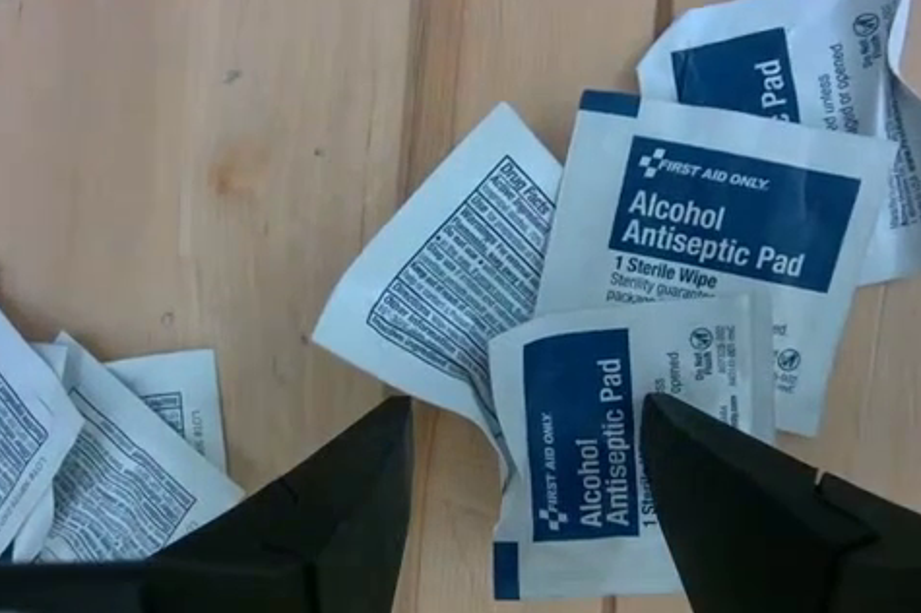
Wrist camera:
What is the full left/right, up/down, forward/back move of the jaws toward the alcohol pad packet @ (722, 200)? Round it. Reply in plain English. Answer: Looks like 3 centimetres right, 4 centimetres up and 1 centimetre forward.
Wrist camera view: which way, up or down, to aim the gripper at the wipe packet @ (584, 361)? Reply in plain English. Answer: Nudge it up.
Give me the range from the camera to the wipe packet @ (584, 361). Round it. Reply in plain English. Answer: About 10 centimetres.
